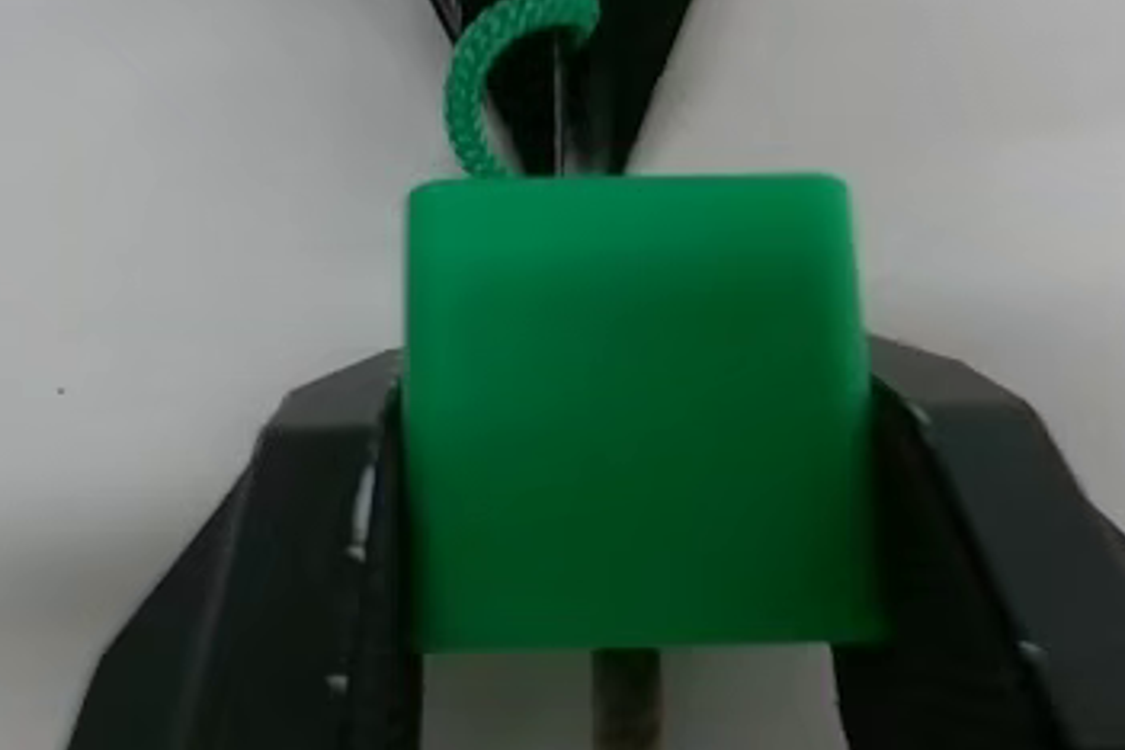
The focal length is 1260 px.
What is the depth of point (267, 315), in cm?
10.1
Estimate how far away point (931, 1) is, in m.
0.107
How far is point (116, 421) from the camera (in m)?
0.099
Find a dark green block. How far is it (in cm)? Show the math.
Position in the image: (642, 456)
Edges: (635, 182), (645, 647)
Size in pixels = √((645 - 635)² + (647 - 182)²) = 465 px
Real size ≈ 2.9 cm
Depth = focal length × real size / size in pixels = 1260 × 2.9 / 465 = 7.9 cm
